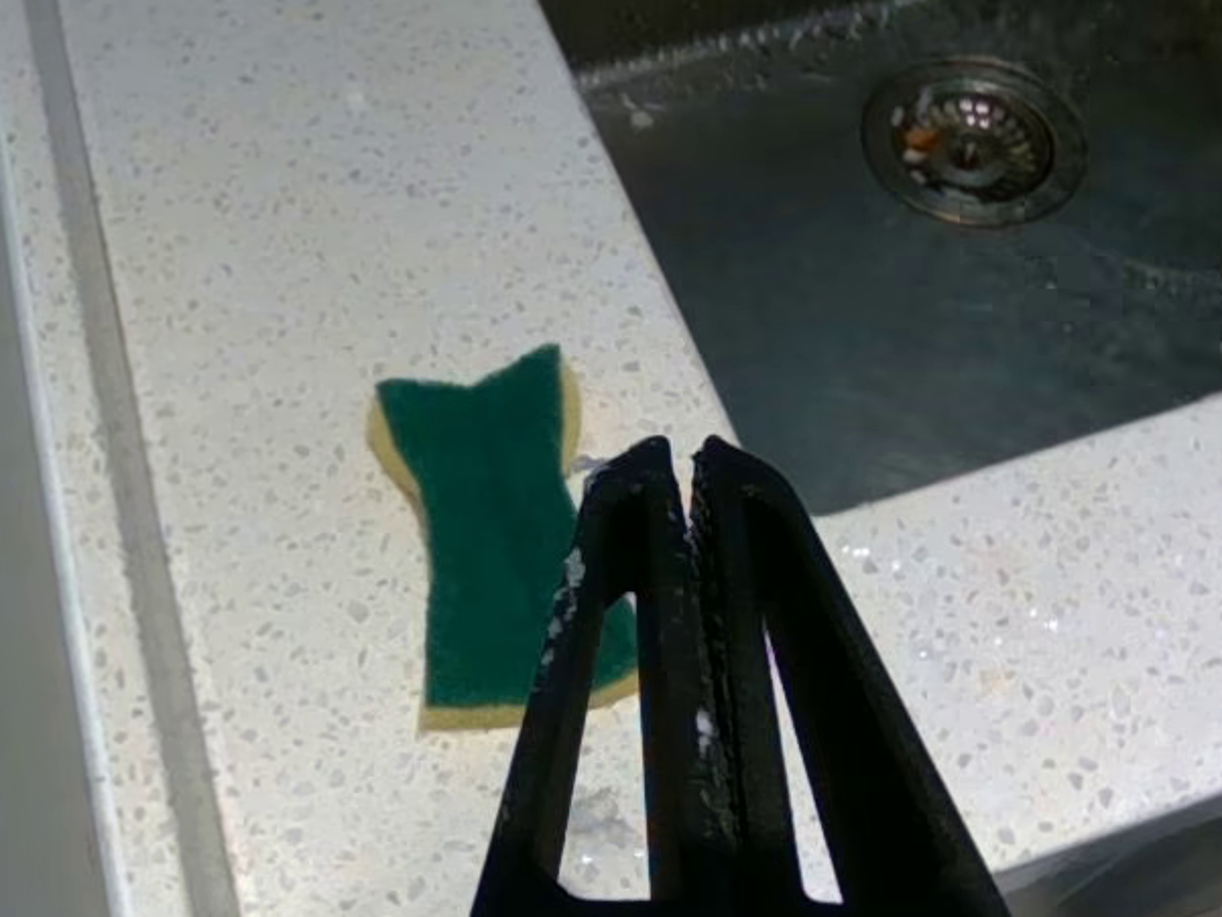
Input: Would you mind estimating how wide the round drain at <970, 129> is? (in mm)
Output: about 116mm
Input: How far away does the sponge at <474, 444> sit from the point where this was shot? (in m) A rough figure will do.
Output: about 0.35m
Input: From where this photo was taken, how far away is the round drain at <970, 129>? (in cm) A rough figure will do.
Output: about 71cm
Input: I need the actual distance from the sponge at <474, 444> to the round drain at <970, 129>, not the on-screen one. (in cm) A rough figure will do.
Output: about 48cm
